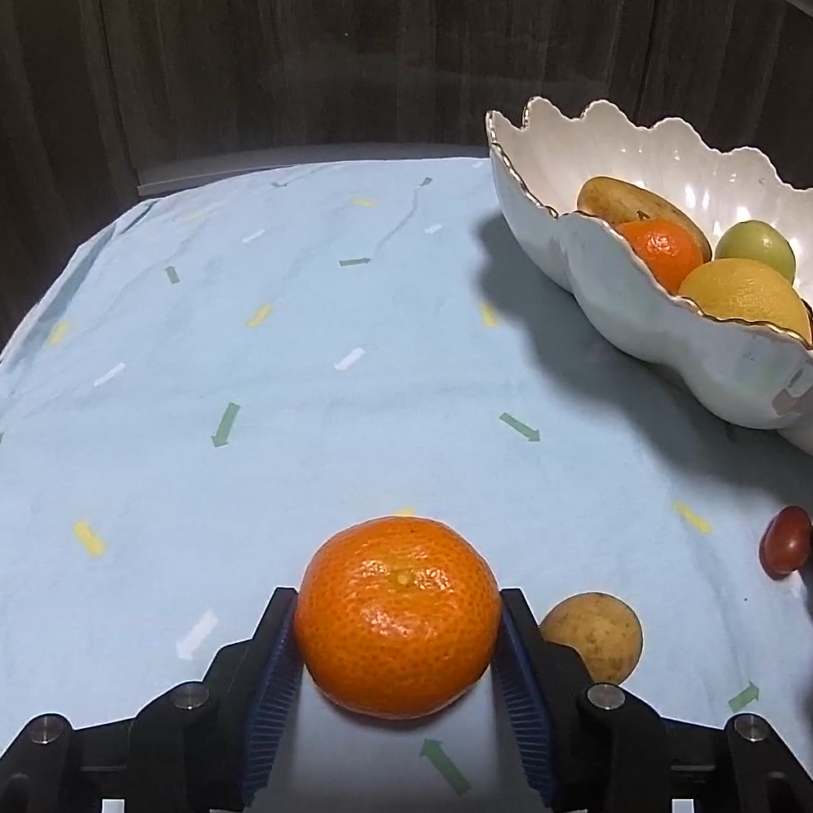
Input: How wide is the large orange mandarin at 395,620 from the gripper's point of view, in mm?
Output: The large orange mandarin at 395,620: about 41 mm.
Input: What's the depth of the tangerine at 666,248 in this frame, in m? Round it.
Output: I'd say 0.17 m.
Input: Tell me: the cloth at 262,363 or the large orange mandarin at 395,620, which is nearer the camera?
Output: the large orange mandarin
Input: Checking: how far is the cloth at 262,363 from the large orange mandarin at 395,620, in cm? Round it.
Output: Estimated: 12 cm.
